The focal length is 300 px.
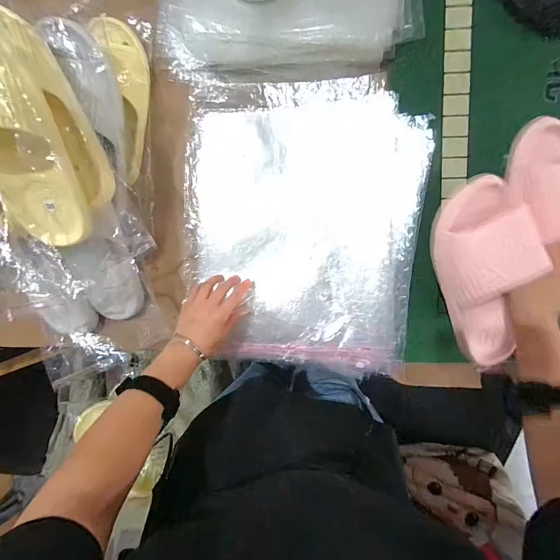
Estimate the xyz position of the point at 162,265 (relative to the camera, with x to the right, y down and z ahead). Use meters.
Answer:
(-0.202, -0.026, 0.511)

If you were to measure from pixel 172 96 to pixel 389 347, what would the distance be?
54.3 cm

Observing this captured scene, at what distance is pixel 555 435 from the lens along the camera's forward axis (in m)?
0.292

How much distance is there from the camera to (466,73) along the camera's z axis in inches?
17.75

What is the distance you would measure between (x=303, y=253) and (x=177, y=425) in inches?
18.04

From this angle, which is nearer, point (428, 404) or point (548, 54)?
point (548, 54)

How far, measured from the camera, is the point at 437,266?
374 mm

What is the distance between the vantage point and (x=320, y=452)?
0.374m

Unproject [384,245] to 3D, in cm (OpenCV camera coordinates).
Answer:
(16.0, -5.2, 45.5)

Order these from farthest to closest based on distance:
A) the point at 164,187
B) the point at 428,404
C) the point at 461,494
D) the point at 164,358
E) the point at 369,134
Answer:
the point at 428,404, the point at 461,494, the point at 164,187, the point at 369,134, the point at 164,358

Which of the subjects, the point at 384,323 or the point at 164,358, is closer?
the point at 164,358

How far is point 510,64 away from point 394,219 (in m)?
0.321

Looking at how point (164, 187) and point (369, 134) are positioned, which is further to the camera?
point (164, 187)

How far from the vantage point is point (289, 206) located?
0.481m

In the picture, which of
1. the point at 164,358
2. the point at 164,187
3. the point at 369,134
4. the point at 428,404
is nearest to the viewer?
the point at 164,358

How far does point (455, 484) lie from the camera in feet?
2.371

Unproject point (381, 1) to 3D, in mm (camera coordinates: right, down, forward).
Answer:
(140, -384, 409)

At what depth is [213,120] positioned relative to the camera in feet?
1.522

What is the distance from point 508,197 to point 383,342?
0.253 m

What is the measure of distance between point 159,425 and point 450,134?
0.590 metres

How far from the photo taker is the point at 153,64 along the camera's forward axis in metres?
0.477

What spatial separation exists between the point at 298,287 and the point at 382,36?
38.5 cm

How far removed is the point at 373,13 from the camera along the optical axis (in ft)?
1.350
